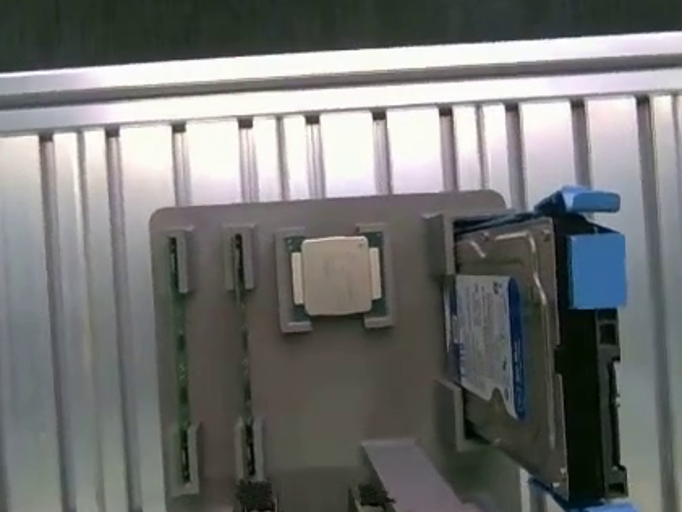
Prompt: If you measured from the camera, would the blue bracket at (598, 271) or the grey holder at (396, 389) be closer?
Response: blue bracket

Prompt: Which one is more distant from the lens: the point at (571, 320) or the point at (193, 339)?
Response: point at (193, 339)

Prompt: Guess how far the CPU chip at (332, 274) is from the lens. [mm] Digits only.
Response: 358

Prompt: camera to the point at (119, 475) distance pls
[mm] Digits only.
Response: 362

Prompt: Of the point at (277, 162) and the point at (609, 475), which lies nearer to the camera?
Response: point at (609, 475)

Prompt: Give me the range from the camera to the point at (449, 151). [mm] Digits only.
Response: 391

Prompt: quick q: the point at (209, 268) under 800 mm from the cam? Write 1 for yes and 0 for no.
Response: 1

